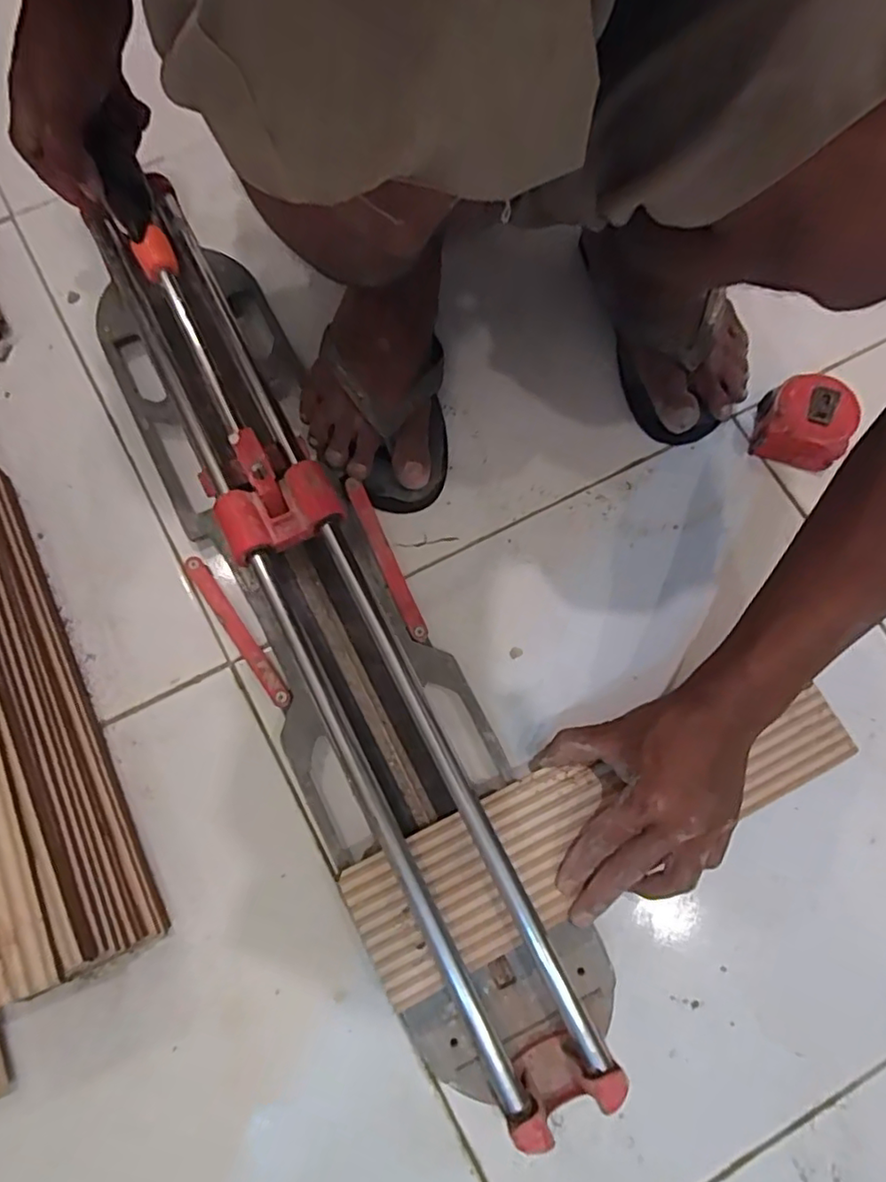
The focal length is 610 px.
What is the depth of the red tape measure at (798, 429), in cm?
53.5
